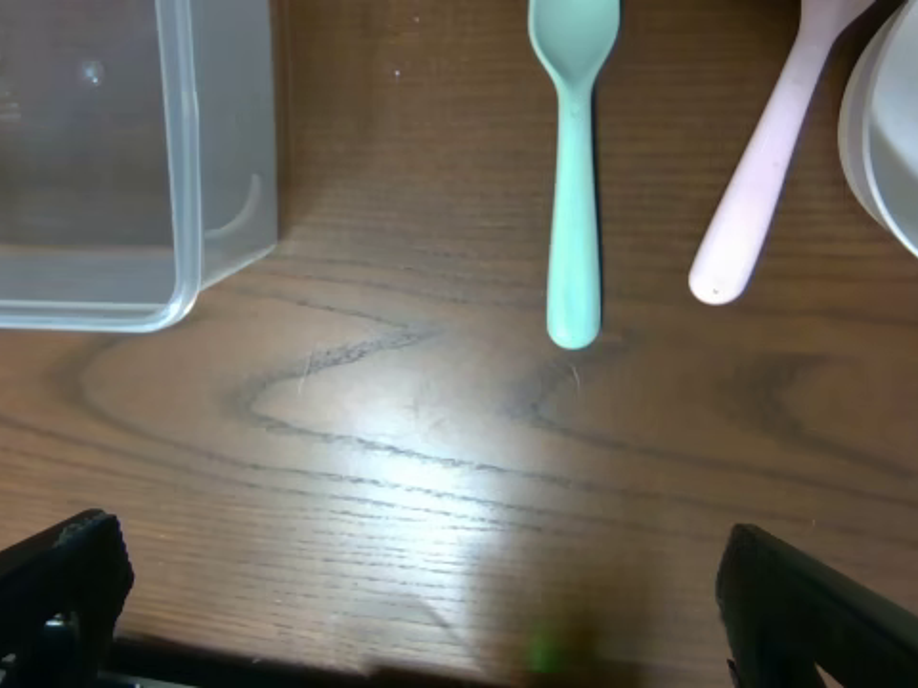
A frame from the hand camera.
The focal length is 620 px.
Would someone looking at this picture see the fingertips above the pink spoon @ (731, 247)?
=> No.
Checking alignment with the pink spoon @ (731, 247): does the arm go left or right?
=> Confirmed: right.
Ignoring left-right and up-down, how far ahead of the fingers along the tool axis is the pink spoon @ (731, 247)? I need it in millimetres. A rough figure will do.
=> 163 millimetres along the approach axis.
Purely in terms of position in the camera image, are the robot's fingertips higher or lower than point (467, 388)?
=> In the camera image, the robot's fingertips appear lower than point (467, 388).
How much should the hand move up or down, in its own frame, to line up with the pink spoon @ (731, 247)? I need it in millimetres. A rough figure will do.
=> I'd say 5 millimetres up.
